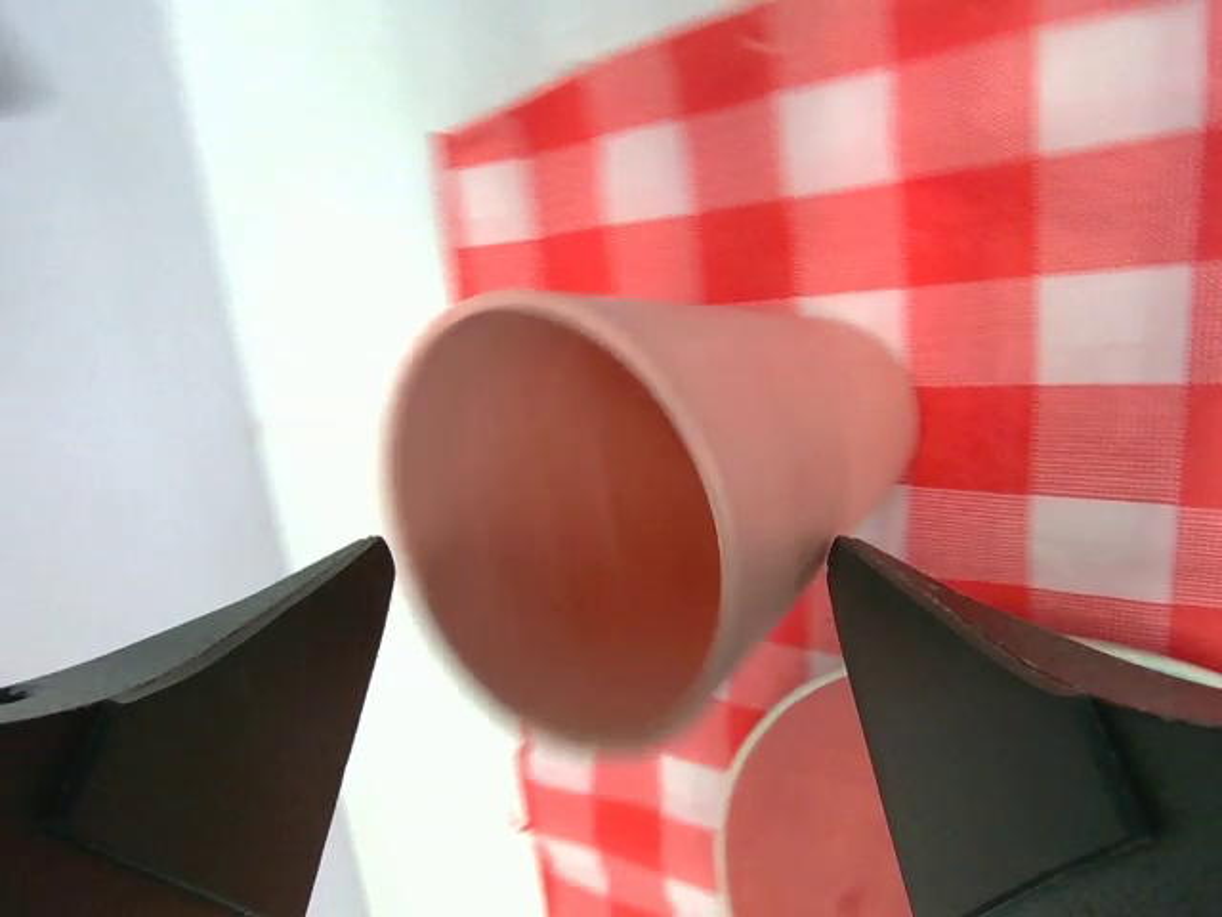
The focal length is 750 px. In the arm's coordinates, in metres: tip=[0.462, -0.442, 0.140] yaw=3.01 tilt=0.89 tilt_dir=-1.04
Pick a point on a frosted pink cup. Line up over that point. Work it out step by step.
Frosted pink cup: at (587, 467)
Where the gripper would land: (818, 462)
Gap right in the picture: about -0.026 m
Gap up in the picture: about 0.010 m
Picture right, in the arm's axes = (cos(yaw), sin(yaw)) = (cos(3.01), sin(3.01)) = (-0.991, 0.131)
Picture up, in the arm's axes = (-sin(yaw), cos(yaw)) = (-0.131, -0.991)
Move = gap right * picture right + gap up * picture up = -0.026 * (-0.991, 0.131) + 0.010 * (-0.131, -0.991) = (0.024, -0.013) m
New position = tip + move = (0.462, -0.442) + (0.024, -0.013) = (0.486, -0.455) m
Length of the move = sqrt(0.024^2 + (-0.013)^2) = 0.027 m
Lined up already (within 0.02 m)? 0.027 >= 0.02, so no
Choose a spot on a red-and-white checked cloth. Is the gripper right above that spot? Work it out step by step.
Red-and-white checked cloth: at (978, 180)
Where the gripper would land: (818, 462)
Gap right in the picture: about 0.039 m
Gap up in the picture: about 0.079 m
Picture right, in the arm's axes = (cos(yaw), sin(yaw)) = (cos(3.01), sin(3.01)) = (-0.991, 0.131)
Picture up, in the arm's axes = (-sin(yaw), cos(yaw)) = (-0.131, -0.991)
Move = gap right * picture right + gap up * picture up = 0.039 * (-0.991, 0.131) + 0.079 * (-0.131, -0.991) = (-0.049, -0.073) m
New position = tip + move = (0.462, -0.442) + (-0.049, -0.073) = (0.413, -0.515) m
Length of the move = sqrt((-0.049)^2 + (-0.073)^2) = 0.088 m
Lined up (within 0.02 m)? 0.088 >= 0.02, so no
